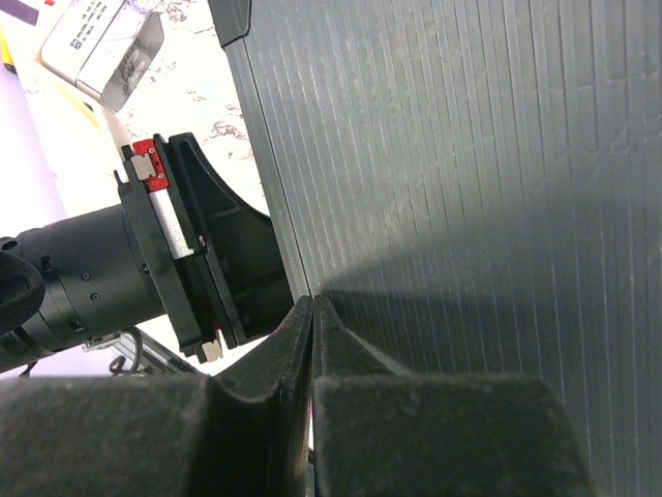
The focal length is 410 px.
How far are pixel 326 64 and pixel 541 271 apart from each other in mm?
78

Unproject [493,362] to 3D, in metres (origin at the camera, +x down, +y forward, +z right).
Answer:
(0.031, 0.111, 0.044)

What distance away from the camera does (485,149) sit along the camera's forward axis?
0.09 metres

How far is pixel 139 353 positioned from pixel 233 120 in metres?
0.45

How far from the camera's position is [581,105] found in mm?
74

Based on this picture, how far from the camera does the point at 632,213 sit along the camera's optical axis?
0.249ft

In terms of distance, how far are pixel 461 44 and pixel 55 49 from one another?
0.14 metres

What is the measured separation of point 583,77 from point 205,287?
153mm

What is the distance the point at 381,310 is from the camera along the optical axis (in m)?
0.13

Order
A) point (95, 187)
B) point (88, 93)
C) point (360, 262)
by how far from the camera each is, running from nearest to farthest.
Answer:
point (360, 262) < point (88, 93) < point (95, 187)

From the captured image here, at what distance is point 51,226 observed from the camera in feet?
0.57

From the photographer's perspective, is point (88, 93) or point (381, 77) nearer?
point (381, 77)

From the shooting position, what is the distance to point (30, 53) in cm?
51.0

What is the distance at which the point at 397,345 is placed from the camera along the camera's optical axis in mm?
132

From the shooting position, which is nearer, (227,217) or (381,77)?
(381,77)

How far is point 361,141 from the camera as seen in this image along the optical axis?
11.3 centimetres

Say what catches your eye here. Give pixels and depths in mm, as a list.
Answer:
- ribbed lid (465, 155): 94 mm

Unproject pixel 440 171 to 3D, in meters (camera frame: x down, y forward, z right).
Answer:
(-0.020, 0.100, 0.026)
